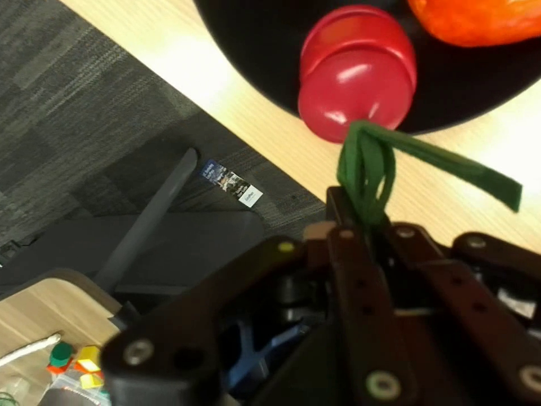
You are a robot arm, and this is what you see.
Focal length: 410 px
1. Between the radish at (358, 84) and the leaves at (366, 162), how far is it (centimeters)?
3.7 centimeters
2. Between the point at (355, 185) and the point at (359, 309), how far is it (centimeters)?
7.2 centimeters
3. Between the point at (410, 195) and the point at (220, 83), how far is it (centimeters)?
15.0 centimeters
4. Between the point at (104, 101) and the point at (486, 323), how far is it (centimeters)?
137.6 centimeters
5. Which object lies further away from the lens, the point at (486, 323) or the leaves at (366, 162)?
the leaves at (366, 162)
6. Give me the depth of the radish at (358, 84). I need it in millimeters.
164 millimeters
